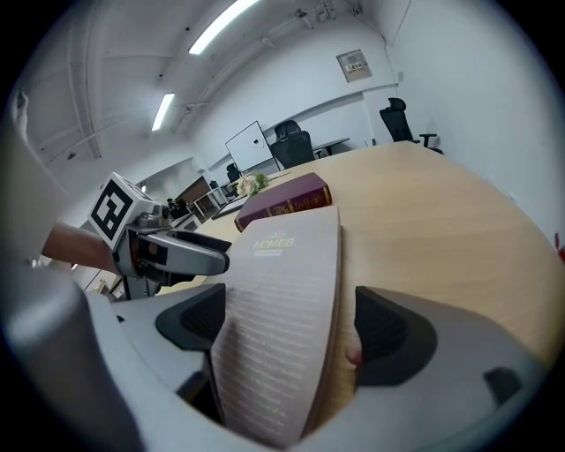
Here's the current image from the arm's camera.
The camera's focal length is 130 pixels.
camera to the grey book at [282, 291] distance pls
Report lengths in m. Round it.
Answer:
about 0.11 meters
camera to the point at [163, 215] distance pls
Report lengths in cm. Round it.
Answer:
about 15 centimeters
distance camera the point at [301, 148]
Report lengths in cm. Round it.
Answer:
about 138 centimeters
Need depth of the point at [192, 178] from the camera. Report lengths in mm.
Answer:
about 4621 millimeters
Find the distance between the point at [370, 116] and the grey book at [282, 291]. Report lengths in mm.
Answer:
about 2848 millimeters
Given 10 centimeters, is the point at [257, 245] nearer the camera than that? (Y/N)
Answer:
N
